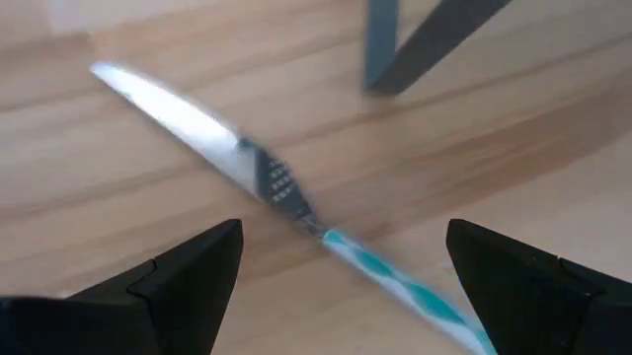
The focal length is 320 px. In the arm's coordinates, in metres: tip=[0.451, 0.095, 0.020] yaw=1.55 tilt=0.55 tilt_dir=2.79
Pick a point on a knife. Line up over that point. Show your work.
Knife: pixel (286, 192)
Where the gripper would land: (333, 235)
Error right in the picture ~ -0.018 m
Error up in the picture ~ 0.018 m
Picture right, in the arm's axes = (cos(yaw), sin(yaw)) = (cos(1.55), sin(1.55)) = (0.021, 1.000)
Picture up, in the arm's axes = (-sin(yaw), cos(yaw)) = (-1.000, 0.021)
Move = error right * picture right + error up * picture up = -0.018 * (0.021, 1.000) + 0.018 * (-1.000, 0.021) = (-0.018, -0.018) m
Goal = tip + move = (0.451, 0.095) + (-0.018, -0.018) = (0.433, 0.077) m
Length of the move = sqrt((-0.018)**2 + (-0.018)**2) = 0.025 m
Lined up before the move (within 0.02 m)? 0.025 >= 0.02, so no
